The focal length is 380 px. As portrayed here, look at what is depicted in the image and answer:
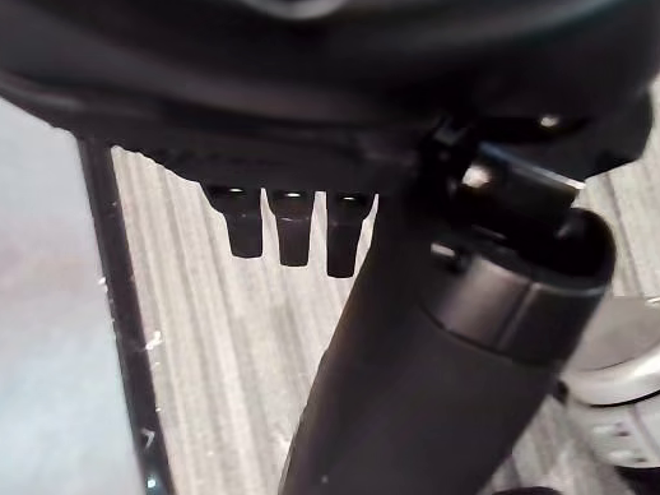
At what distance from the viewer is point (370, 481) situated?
0.300 feet

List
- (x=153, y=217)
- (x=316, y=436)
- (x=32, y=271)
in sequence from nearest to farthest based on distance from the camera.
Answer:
(x=316, y=436), (x=32, y=271), (x=153, y=217)

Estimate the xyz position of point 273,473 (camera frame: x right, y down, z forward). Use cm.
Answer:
(-8.4, 33.7, 54.9)

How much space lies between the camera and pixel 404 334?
0.233 feet

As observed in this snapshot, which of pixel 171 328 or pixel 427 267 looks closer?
pixel 427 267

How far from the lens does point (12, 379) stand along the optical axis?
49.5 cm

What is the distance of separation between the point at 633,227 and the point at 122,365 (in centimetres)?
81.0

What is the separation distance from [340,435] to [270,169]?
6.5 centimetres

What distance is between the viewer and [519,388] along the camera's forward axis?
65 millimetres

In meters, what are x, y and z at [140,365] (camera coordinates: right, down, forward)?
(-0.296, 0.186, 0.605)

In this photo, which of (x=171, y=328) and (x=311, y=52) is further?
(x=171, y=328)

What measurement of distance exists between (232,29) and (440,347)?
0.056 metres

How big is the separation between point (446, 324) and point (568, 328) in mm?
20

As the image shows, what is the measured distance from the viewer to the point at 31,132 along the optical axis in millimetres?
644

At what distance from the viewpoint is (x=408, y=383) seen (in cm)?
7.2

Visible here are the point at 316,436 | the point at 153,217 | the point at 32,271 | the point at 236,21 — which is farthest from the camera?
the point at 153,217

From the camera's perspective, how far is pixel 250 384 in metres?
0.581

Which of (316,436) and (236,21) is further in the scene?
(316,436)

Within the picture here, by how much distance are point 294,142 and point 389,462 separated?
0.239ft

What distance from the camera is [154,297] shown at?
0.630 m

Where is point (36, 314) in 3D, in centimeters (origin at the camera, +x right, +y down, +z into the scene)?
(-40.8, 9.5, 55.0)

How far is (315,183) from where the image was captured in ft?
0.256

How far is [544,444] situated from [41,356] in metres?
0.717
